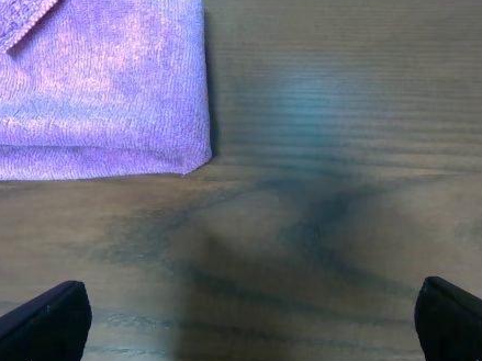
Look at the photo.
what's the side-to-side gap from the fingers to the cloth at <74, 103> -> left 98 mm
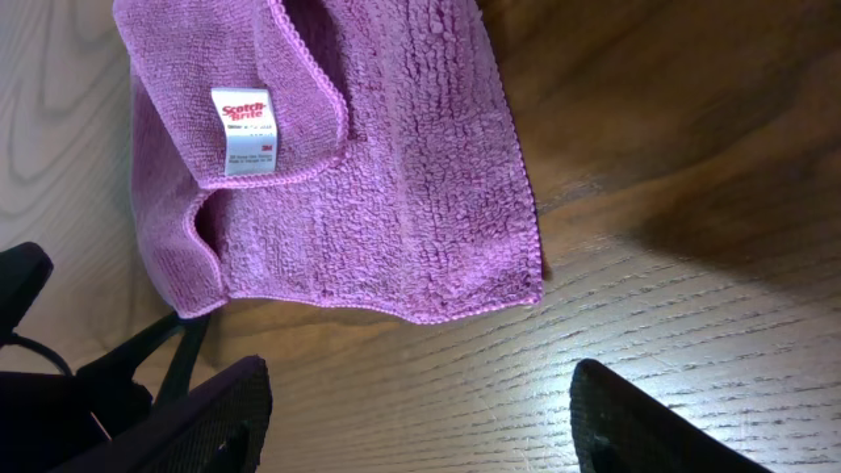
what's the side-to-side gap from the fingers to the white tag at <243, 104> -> left 66 mm
